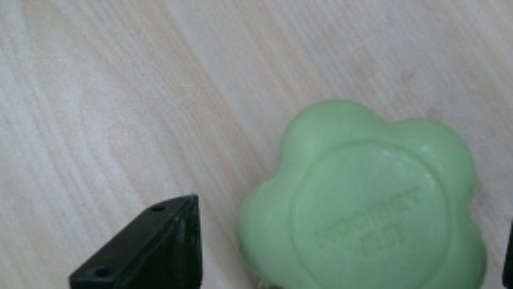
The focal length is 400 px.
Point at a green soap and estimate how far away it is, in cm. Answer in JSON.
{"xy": [359, 232], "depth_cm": 9.6}
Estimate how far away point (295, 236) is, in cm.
9.6
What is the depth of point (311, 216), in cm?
9.6
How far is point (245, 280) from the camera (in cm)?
12.9
